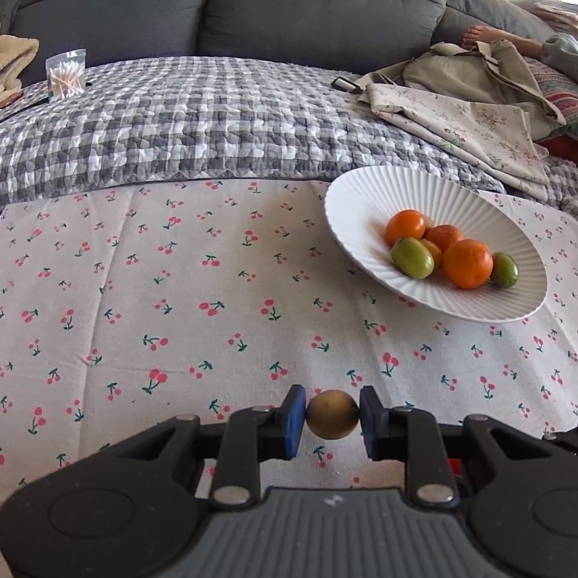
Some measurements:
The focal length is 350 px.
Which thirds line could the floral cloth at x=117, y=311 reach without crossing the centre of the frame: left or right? Left.
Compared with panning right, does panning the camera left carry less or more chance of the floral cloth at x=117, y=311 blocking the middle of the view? More.
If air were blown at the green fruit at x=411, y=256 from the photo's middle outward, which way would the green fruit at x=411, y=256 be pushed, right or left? Right.
